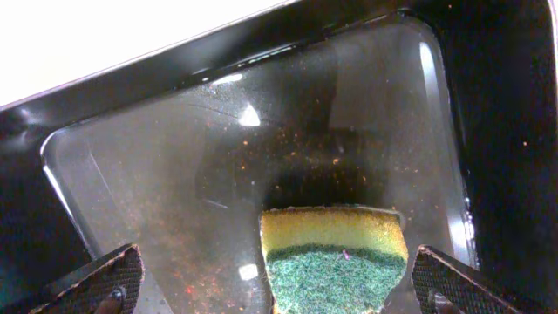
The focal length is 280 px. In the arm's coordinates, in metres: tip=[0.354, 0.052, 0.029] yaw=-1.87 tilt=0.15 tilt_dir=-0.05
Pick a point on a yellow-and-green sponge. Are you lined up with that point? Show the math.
Yellow-and-green sponge: pixel (336, 256)
Spot straight below the gripper: (278, 227)
Error right in the image ~ 0.022 m
Error up in the image ~ -0.005 m
Image right, in the arm's axes = (cos(yaw), sin(yaw)) = (cos(-1.87), sin(-1.87)) = (-0.295, -0.956)
Image up, in the arm's axes = (-sin(yaw), cos(yaw)) = (0.956, -0.295)
Move = error right * image right + error up * image up = 0.022 * (-0.295, -0.956) + (-0.005) * (0.956, -0.295) = (-0.011, -0.020) m
Goal = tip + move = (0.354, 0.052) + (-0.011, -0.020) = (0.343, 0.032) m
Length of the move = sqrt((-0.011)**2 + (-0.020)**2) = 0.023 m
Lined up (within 0.02 m)? 0.023 >= 0.02, so no
